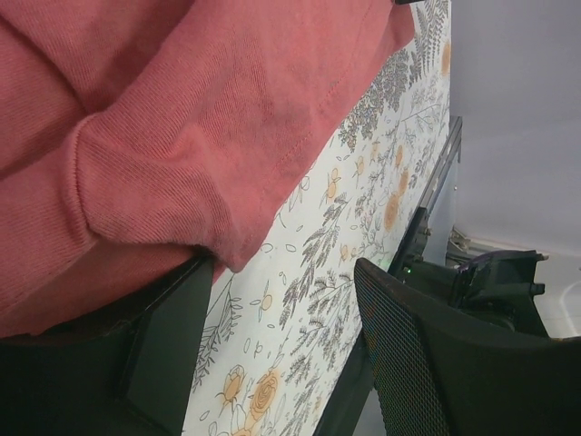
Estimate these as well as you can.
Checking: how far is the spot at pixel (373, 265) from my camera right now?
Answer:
12.8 cm
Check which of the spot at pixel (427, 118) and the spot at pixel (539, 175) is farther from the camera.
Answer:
The spot at pixel (539, 175)
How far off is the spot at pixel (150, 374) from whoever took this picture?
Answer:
8.5 cm
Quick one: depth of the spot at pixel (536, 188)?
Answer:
57.1 cm
